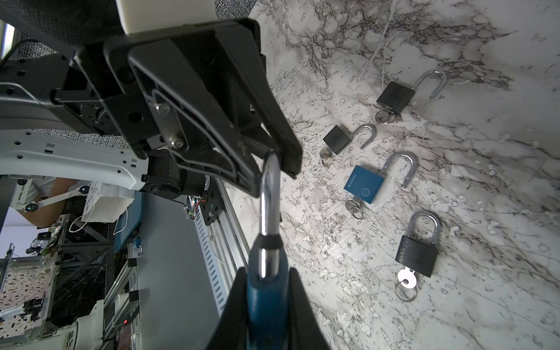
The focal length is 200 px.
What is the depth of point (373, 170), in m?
0.256
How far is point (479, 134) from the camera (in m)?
0.198
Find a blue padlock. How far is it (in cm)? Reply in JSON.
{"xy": [364, 183], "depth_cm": 24.7}
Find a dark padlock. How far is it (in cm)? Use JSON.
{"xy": [417, 254], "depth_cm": 20.2}
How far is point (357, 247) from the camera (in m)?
0.250
